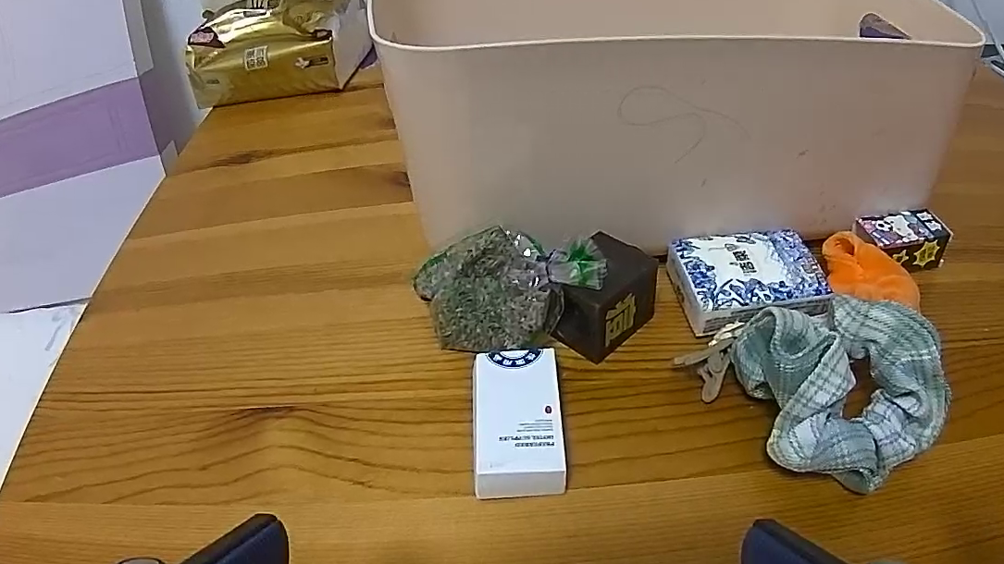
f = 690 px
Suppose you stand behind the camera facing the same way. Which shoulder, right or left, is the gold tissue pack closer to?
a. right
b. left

b. left

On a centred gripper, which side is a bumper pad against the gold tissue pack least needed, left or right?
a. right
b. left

a. right

